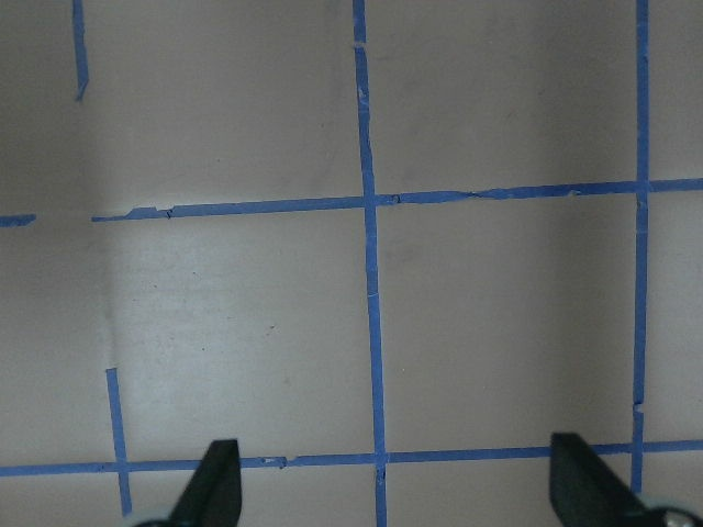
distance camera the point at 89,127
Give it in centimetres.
45.1

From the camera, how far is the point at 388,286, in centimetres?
46.2

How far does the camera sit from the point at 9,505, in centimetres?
49.7

